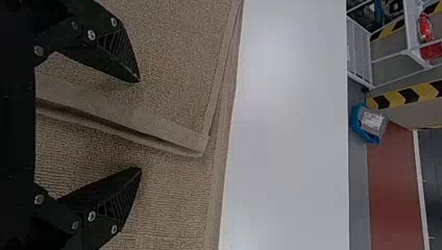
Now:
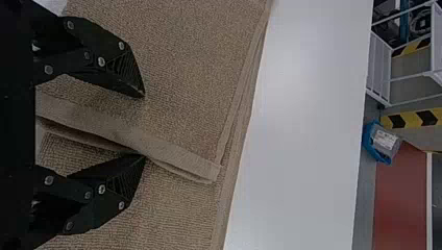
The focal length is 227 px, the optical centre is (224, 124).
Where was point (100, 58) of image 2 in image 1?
moved
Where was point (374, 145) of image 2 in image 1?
[363, 127]
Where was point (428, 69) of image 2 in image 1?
[406, 47]
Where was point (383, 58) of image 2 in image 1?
[362, 42]
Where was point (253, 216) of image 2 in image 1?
[249, 172]
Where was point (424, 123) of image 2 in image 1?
[407, 101]
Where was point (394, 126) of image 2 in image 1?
[379, 107]
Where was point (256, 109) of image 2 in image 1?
[242, 70]
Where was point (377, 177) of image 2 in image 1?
[369, 158]
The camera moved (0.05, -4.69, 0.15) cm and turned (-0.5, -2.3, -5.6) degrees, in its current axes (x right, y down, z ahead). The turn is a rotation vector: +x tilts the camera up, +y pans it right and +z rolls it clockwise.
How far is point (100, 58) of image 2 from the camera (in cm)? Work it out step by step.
In image 1: it moved, so can't triangulate
Depth by eye ~ 13.7 cm
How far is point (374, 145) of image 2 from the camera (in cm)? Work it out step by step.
In image 1: (363, 127)
Lens distortion: small
Corrected for the turn = (363, 127) rotated by (0.5, 2.3, 5.6) degrees = (375, 139)
Parallax in y = 139 - 145 = -6 px, too small to triangulate
Depth by eye ~ 168.6 cm
